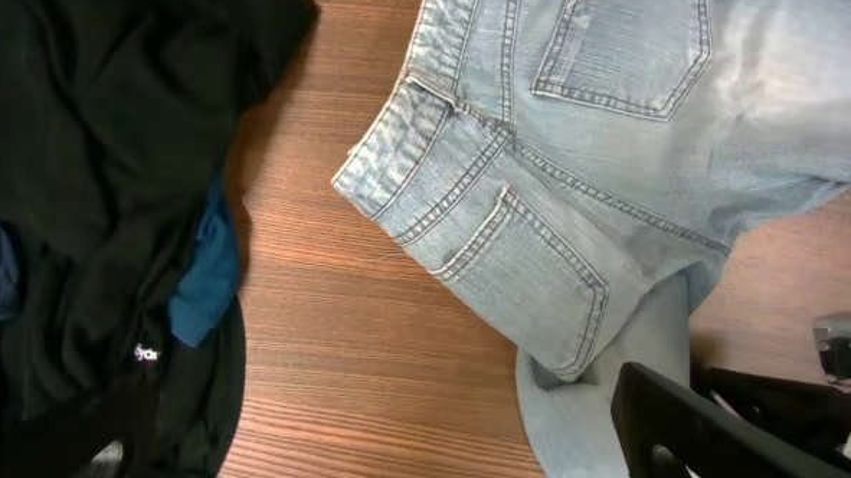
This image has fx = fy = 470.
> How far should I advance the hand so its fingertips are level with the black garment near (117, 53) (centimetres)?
~22.3 cm.
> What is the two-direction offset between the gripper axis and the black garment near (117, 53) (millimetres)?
165 mm to the left, then 39 mm up.
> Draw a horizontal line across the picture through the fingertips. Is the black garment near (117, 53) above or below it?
Above.
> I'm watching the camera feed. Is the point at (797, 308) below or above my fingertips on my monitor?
Above.
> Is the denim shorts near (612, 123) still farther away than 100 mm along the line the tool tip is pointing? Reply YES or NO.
YES.
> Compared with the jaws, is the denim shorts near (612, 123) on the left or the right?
Right.
